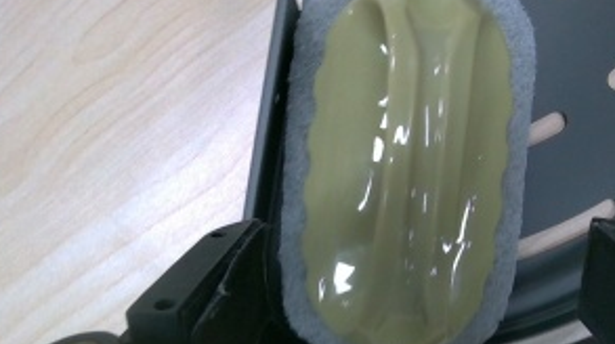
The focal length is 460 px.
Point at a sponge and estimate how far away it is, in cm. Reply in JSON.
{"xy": [412, 70], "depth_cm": 12.2}
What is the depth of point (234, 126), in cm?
16.6
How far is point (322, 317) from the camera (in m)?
0.14
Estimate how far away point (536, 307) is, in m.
0.18
